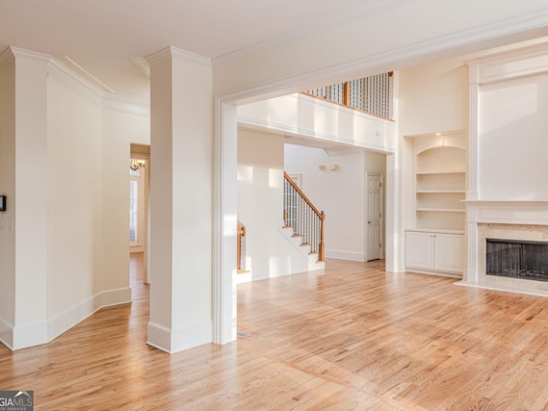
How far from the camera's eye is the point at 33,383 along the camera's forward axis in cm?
302

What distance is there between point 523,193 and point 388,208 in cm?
248

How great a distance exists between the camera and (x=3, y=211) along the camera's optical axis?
3936mm

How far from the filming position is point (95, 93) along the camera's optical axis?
485 centimetres

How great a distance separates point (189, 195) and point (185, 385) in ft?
5.16

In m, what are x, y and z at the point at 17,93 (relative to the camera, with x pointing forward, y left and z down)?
(3.75, 2.25, -0.98)

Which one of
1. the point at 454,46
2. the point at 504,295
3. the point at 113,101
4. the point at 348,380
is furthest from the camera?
the point at 504,295

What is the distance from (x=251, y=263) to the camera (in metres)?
7.24

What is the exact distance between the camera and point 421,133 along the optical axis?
26.6 feet

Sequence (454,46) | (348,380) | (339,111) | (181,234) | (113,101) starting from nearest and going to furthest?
(454,46) → (348,380) → (181,234) → (113,101) → (339,111)

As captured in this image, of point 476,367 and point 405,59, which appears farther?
point 476,367

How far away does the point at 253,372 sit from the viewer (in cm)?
327

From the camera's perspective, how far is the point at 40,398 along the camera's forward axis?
9.11 feet

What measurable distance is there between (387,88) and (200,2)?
21.1 ft

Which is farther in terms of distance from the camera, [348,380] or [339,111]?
[339,111]

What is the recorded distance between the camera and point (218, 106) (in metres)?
3.89

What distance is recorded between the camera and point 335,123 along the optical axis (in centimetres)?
734

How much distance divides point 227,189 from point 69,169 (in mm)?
1737

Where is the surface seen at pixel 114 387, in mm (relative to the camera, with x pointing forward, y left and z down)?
(2964, 1115, 1270)

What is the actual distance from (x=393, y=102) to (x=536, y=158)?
2884 millimetres

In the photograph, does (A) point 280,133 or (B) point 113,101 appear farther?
(A) point 280,133

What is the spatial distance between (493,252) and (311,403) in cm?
552

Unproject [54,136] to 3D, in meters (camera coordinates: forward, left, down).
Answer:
(4.05, 2.09, -0.66)
